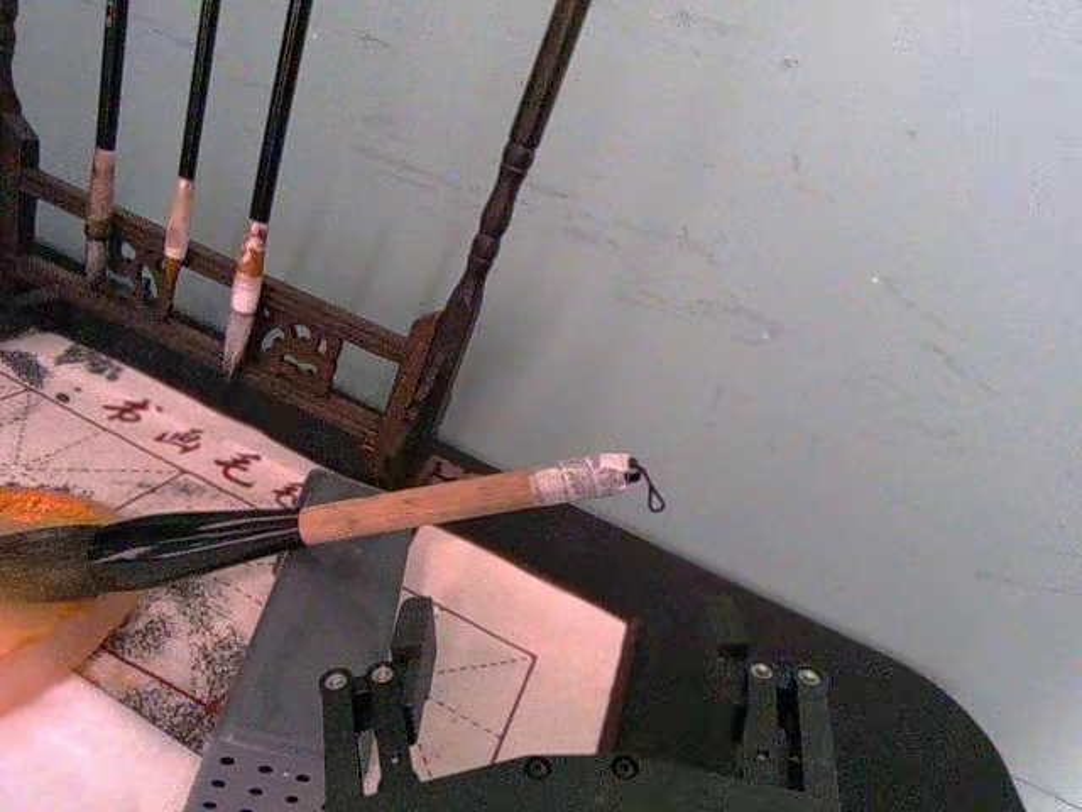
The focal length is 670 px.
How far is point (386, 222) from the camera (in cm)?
42.6
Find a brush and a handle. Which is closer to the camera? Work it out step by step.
Brush: at (249, 266), depth ≈ 30.6 cm
Handle: at (602, 474), depth ≈ 22.1 cm
Compare the depths: 22.1 < 30.6
Closer: handle
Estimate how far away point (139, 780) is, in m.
0.21
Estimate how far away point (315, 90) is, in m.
0.41
